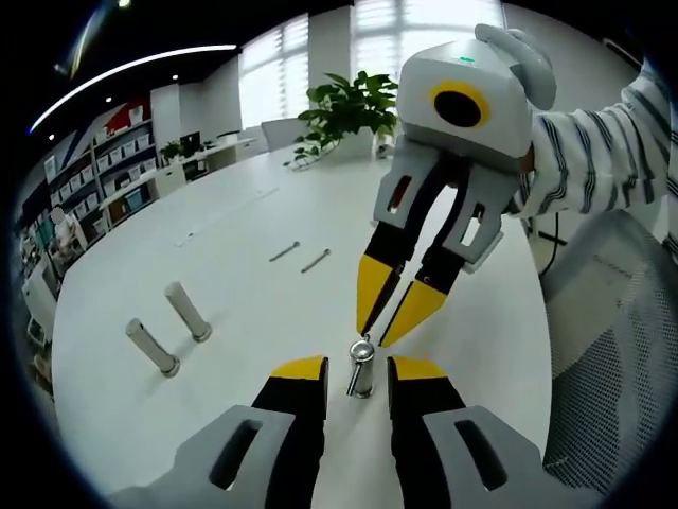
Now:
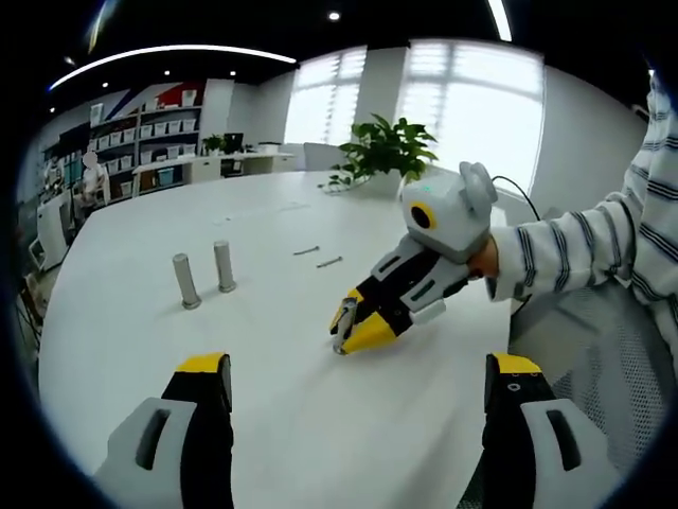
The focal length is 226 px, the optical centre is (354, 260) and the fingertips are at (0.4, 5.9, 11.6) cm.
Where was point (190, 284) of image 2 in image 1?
[158, 349]
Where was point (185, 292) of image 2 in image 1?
[157, 359]
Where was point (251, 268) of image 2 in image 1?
[224, 296]
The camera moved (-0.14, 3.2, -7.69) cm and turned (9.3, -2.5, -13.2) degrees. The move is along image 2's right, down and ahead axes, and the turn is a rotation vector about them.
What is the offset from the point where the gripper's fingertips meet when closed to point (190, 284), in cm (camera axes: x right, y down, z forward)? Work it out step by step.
Same point in image 1: (158, 349)
Lens distortion: too large to triangulate
Depth ≈ 20.6 cm
Right of the camera ≈ -18.7 cm
Down from the camera ≈ 2.8 cm
Offset = (right, down, depth) − fingertips = (-18.7, 2.8, 20.6) − (0.4, 5.9, 11.6) = (-19.1, -3.1, 9.0) cm
Between the fingers? no
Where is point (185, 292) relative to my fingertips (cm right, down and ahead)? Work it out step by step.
Same point in image 1: (157, 359)
Lens distortion: too large to triangulate
Depth ≈ 20.2 cm
Right of the camera ≈ -19.2 cm
Down from the camera ≈ 3.7 cm
Offset = (right, down, depth) − fingertips = (-19.2, 3.7, 20.2) − (0.4, 5.9, 11.6) = (-19.6, -2.2, 8.6) cm
Between the fingers? no
